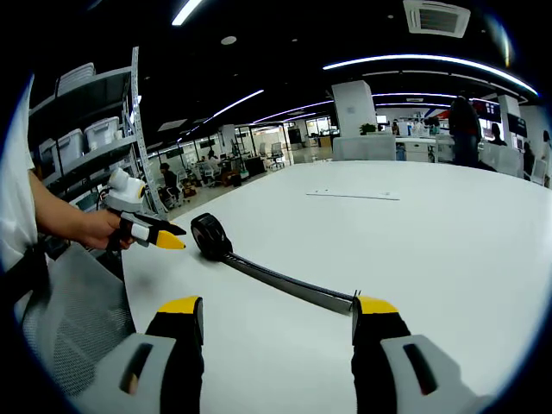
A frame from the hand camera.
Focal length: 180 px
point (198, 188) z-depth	511 cm
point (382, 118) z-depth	485 cm
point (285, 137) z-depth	505 cm
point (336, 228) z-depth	35 cm
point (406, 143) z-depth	229 cm
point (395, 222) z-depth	32 cm
